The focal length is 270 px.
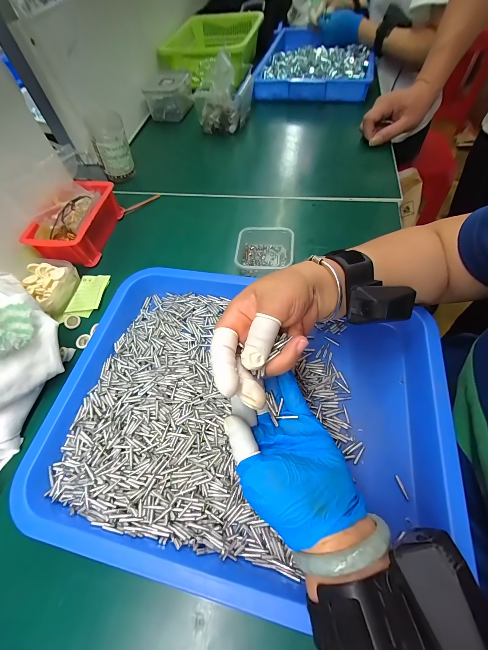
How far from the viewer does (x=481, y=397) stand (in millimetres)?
222

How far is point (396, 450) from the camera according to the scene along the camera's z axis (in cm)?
26.0

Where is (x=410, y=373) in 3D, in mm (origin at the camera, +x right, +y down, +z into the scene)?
(183, 53, 293)

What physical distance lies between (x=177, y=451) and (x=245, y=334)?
147 millimetres

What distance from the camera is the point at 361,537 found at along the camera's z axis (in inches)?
6.52

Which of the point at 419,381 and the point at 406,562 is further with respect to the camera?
the point at 419,381

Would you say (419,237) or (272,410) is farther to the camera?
(419,237)

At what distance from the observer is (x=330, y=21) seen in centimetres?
75.4

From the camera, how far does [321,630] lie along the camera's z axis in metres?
0.155

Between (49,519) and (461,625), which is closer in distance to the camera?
(461,625)

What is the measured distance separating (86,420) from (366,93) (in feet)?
2.940

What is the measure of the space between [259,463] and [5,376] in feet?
0.884

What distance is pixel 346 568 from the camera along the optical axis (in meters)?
0.154

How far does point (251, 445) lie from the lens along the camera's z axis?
19.9 centimetres

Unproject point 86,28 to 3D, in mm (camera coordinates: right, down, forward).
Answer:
(-534, -1008, 904)

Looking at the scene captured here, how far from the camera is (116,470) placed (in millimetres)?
253

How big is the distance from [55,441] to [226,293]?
0.249 m

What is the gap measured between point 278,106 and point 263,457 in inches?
32.41

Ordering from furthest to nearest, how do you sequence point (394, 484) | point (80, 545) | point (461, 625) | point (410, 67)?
point (410, 67)
point (394, 484)
point (80, 545)
point (461, 625)

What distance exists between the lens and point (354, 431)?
0.885 ft

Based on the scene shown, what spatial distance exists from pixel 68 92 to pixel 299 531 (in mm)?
650

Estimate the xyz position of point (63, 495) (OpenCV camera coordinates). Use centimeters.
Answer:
(-17.0, 16.0, 24.9)

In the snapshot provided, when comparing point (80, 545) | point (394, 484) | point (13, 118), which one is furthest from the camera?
point (13, 118)
